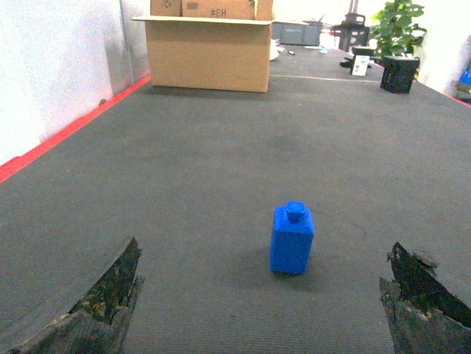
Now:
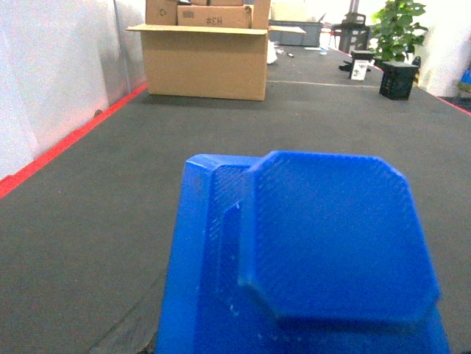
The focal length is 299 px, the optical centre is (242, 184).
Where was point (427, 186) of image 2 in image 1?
[430, 168]
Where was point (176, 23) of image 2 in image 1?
[181, 14]
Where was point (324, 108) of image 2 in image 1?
[326, 99]
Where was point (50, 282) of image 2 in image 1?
[62, 249]
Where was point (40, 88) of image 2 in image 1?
[47, 72]
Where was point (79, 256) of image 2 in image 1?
[89, 227]
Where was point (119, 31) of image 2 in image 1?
[124, 23]
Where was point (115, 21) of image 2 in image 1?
[120, 14]
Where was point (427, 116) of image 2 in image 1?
[429, 107]
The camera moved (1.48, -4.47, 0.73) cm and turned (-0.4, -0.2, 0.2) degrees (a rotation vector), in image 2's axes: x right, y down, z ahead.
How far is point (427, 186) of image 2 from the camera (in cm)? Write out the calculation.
In image 1: (430, 168)
Lens distortion: small
Corrected for the turn = (430, 168) rotated by (0.4, 0.2, -0.2) degrees = (431, 165)
Disparity in y = 165 - 186 = -21 px
Pixels from centre = 165 - 184 = -19 px
Depth = (focal length × move down - pixels from centre × move ahead) / disparity = (299 × (-4.47) - (-19) × 0.73) / (-21) = (-1336.53 - (-13.87)) / (-21) = -1322.66 / (-21) = 63.0 cm
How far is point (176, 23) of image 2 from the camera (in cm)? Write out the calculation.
In image 1: (181, 14)
Lens distortion: small
Corrected for the turn = (181, 14) rotated by (0.4, 0.2, -0.2) degrees = (181, 12)
Disparity in y = 12 - 23 = -11 px
Pixels from centre = 12 - 184 = -172 px
Depth = (focal length × move down - pixels from centre × move ahead) / disparity = (299 × (-4.47) - (-172) × 0.73) / (-11) = (-1336.53 - (-125.56)) / (-11) = -1210.97 / (-11) = 110.1 cm
